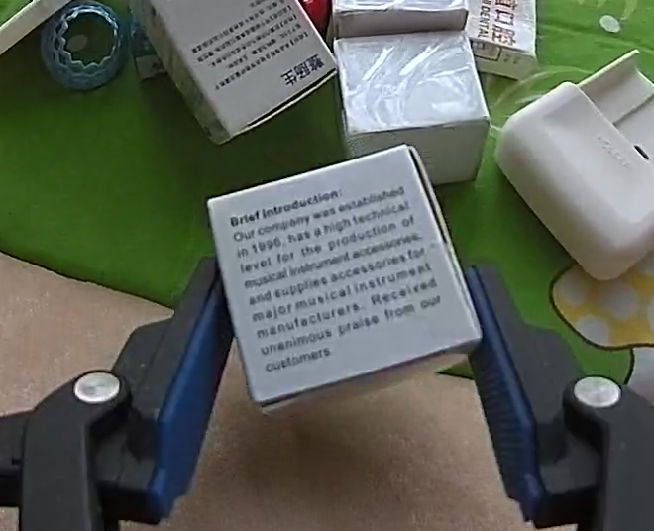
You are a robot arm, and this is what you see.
How far is the point at (556, 360) from where the picture was taken? [cm] Use a full sentence.
Answer:
The camera sees the point at (556, 360) at a depth of 9.2 cm.
depth of the point at (291, 352)
[cm] Use a full sentence.
Answer:
From where the picture was taken, the point at (291, 352) is about 10.3 cm away.
The point at (129, 294) — depth? [cm] Use a full sentence.
Answer:
In camera coordinates, the point at (129, 294) has a depth of 18.5 cm.
Distance from camera to the point at (561, 183): does it exceed 40 cm?
Answer:
no
Can you tell how far the point at (153, 307) is from the camera? [cm] Use a full sentence.
Answer:
The point at (153, 307) is at a depth of 18.2 cm.
Work out how far the point at (384, 330) is from the camera's viewpoint. [cm] Use a full sentence.
Answer:
The camera's distance to the point at (384, 330) comes out to 10.3 cm.
How far is the point at (361, 333) from me, looking through this camera? [cm] Use a full sentence.
Answer:
Along the camera's viewing axis, the point at (361, 333) is 10.4 cm out.
Please estimate how far the point at (561, 183) lies from the point at (129, 294). [cm] Use a full sentence.
Answer:
A straight line from the point at (561, 183) to the point at (129, 294) would be 13.7 cm long.
